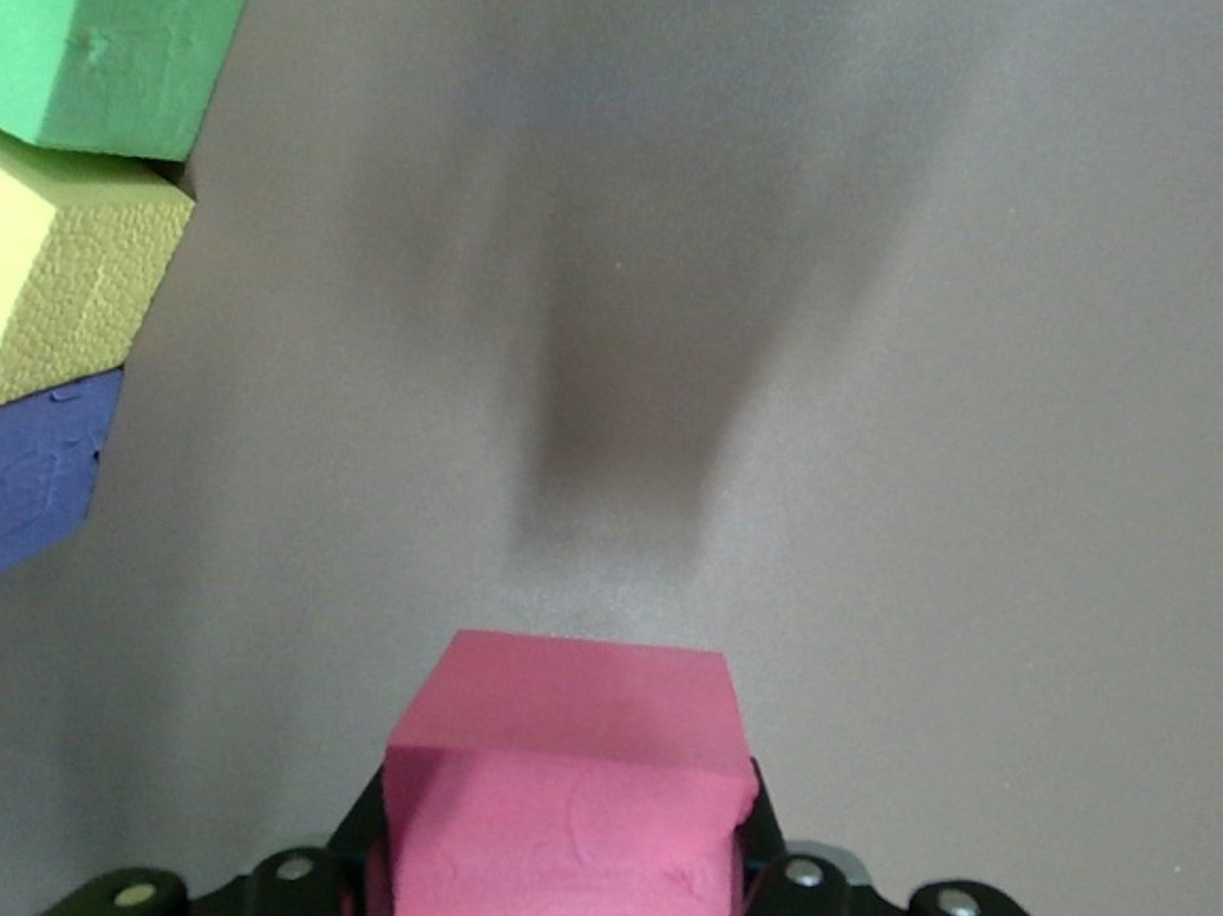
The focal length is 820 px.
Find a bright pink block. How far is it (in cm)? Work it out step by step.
Position in the image: (571, 787)
Endpoints: (390, 821), (733, 824)
Apparent size = √((733 − 390)² + (824 − 821)²) = 343 px
Real size ≈ 5.4 cm
Depth = focal length × real size / apparent size = 820 × 5.4 / 343 = 12.9 cm
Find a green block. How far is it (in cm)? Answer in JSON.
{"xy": [92, 73], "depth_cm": 18.0}
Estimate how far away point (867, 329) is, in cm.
23.9
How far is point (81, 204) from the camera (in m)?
0.19
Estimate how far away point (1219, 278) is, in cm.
22.8
